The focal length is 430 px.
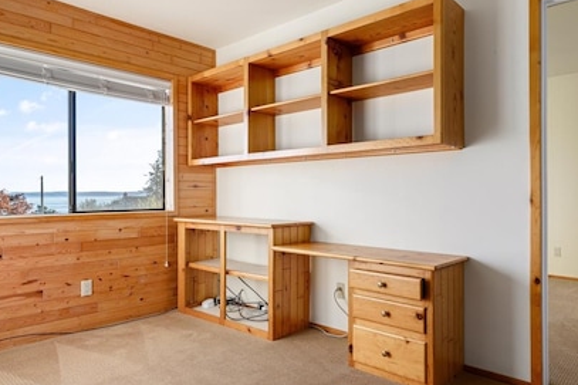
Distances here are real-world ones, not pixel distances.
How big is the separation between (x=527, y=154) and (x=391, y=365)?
4.58 feet

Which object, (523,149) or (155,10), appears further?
(155,10)

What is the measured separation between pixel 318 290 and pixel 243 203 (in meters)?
1.17

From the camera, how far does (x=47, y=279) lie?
3338mm

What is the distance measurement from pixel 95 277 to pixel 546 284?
3234 mm

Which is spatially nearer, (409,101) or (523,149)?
(523,149)

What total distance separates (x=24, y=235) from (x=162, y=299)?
4.03 ft

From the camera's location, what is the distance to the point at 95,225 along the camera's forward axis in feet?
11.7

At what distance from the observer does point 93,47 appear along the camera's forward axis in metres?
3.57

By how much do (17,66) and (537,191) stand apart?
11.6 ft

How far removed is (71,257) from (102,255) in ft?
0.75

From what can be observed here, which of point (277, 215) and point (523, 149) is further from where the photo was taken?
point (277, 215)

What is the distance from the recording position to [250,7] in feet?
11.0

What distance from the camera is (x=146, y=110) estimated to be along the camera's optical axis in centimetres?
410

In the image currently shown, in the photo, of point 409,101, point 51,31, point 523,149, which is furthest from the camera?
point 51,31

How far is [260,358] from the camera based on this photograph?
2.79m

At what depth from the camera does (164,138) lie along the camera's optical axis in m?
4.16

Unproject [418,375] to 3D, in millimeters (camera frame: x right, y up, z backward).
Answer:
(702, -985, -2236)

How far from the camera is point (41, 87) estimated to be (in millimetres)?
3496

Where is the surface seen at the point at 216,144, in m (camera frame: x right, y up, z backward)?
(-0.71, 0.49, -4.36)

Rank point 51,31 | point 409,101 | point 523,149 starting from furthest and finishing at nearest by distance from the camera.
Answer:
1. point 51,31
2. point 409,101
3. point 523,149

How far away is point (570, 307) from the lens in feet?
12.1

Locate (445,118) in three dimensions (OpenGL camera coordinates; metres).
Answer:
(0.86, 0.41, -2.25)
